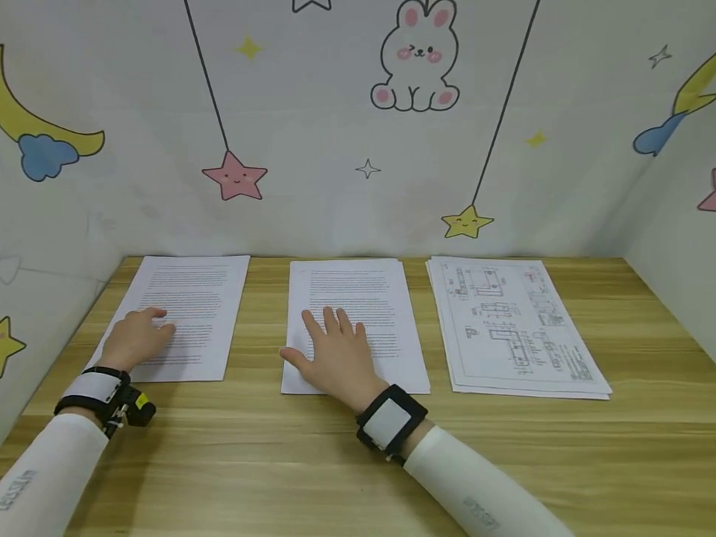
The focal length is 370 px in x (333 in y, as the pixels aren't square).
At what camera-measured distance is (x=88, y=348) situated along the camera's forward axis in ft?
1.789

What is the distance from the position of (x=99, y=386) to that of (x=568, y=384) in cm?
60.9

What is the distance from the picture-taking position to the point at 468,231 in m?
0.698

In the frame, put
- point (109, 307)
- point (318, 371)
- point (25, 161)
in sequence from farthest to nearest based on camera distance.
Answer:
1. point (109, 307)
2. point (25, 161)
3. point (318, 371)

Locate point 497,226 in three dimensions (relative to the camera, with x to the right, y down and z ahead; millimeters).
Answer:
(254, -84, 694)

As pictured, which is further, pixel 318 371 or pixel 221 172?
pixel 221 172

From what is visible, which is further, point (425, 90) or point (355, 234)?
point (355, 234)

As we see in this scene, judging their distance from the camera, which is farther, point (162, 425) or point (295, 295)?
point (295, 295)

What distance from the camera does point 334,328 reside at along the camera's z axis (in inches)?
20.16

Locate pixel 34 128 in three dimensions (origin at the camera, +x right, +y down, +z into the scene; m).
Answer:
(-0.482, -0.233, 0.504)

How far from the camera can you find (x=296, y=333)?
0.595 m

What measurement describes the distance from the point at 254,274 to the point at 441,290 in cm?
35.2

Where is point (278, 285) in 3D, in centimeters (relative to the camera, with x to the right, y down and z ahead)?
(-15.0, 3.6, 67.4)

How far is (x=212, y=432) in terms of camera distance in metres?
0.462

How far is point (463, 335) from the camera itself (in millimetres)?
610

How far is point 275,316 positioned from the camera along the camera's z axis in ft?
2.024

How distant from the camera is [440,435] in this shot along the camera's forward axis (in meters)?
0.389

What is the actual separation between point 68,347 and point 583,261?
0.955 metres

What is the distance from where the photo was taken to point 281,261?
731mm

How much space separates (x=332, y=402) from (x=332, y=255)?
0.356 metres

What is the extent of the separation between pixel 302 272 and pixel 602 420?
1.687ft

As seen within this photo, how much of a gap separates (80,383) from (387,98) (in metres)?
0.550

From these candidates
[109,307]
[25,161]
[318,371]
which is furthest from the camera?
[109,307]
